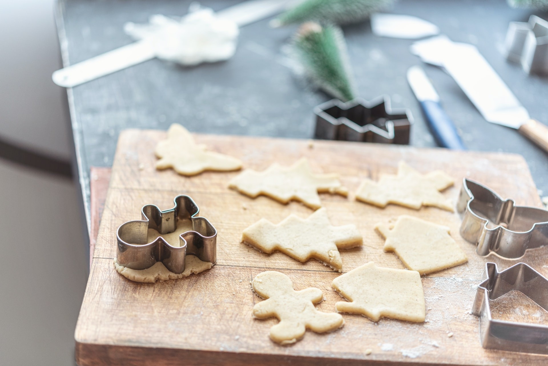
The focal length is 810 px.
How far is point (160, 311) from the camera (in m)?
0.515
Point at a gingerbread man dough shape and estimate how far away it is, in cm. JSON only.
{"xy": [291, 308], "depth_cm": 52.2}
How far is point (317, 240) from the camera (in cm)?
57.2
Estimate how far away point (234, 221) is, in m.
0.591
